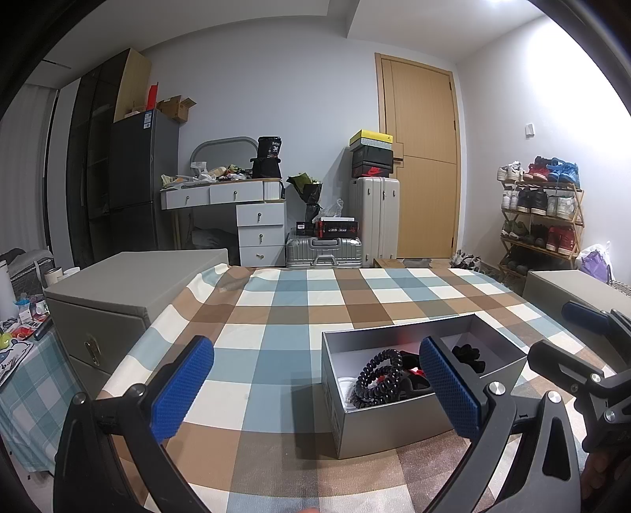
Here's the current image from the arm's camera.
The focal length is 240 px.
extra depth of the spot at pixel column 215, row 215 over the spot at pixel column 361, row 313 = 5.3 feet
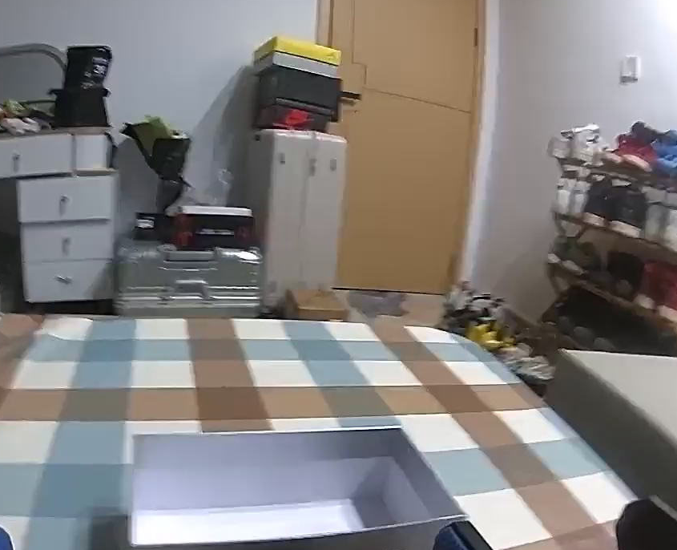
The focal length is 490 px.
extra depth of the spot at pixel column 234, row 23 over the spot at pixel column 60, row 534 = 5.8 feet
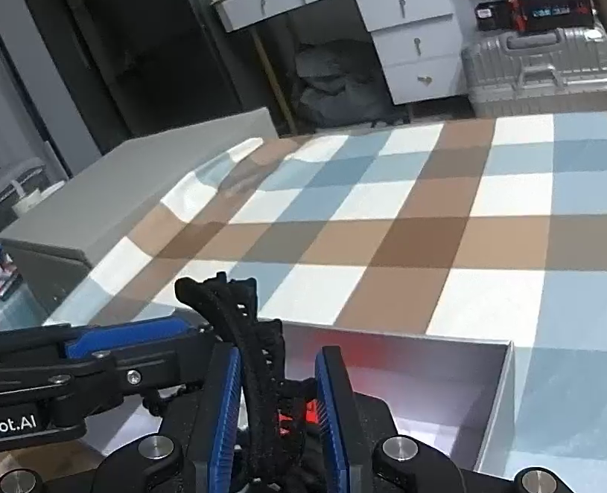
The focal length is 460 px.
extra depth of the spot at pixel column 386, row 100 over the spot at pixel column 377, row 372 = 5.3 feet
